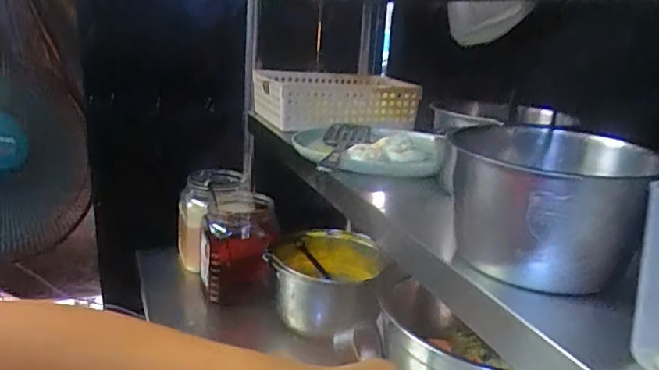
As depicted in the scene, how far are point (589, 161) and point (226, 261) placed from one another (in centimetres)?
62.4

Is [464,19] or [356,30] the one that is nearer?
[464,19]

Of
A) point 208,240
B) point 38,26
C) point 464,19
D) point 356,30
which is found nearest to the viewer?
point 464,19

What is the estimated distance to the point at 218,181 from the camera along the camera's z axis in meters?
1.025

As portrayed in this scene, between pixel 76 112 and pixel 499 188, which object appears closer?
pixel 499 188

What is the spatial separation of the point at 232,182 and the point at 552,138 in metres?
0.692

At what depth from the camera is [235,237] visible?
3.018 feet

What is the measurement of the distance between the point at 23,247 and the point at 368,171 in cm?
82.2

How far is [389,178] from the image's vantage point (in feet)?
2.297

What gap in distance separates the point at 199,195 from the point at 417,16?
1.905 feet

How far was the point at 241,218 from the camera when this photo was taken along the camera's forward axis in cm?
93.7

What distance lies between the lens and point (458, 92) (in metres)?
0.902

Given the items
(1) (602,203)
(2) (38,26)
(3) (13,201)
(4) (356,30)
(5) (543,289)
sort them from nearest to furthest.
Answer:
(1) (602,203)
(5) (543,289)
(3) (13,201)
(4) (356,30)
(2) (38,26)

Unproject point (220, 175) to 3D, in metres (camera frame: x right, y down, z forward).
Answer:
(-0.221, -0.020, 1.073)

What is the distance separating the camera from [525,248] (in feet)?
1.322

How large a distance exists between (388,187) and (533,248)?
0.316 meters

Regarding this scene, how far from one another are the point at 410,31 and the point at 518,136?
711mm

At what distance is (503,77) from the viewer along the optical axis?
2.727 ft

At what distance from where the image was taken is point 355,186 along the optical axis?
2.259ft

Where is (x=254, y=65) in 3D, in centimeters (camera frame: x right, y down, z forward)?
(-15.2, -24.4, 107.7)

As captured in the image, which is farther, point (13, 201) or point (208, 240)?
point (13, 201)

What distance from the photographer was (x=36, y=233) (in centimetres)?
107.4

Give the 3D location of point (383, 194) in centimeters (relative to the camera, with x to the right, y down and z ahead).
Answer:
(7.2, 1.3, 70.4)
